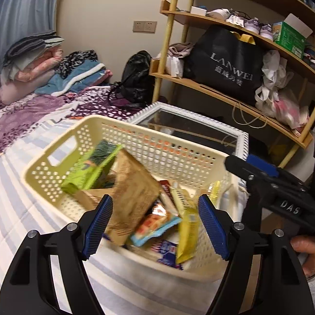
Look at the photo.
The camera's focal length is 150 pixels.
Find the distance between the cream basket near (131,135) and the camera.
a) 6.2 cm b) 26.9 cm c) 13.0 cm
b
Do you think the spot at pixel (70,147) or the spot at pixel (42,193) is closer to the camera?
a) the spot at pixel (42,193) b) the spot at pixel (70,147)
a
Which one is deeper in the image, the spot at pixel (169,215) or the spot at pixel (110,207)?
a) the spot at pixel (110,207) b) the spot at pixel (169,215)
b
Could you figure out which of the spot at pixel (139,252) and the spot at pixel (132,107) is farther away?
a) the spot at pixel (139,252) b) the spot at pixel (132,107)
b
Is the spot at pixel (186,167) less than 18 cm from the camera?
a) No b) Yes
a
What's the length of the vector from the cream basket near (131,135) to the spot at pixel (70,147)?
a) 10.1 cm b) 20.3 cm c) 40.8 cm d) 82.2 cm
b
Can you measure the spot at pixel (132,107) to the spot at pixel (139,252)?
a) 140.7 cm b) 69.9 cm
b
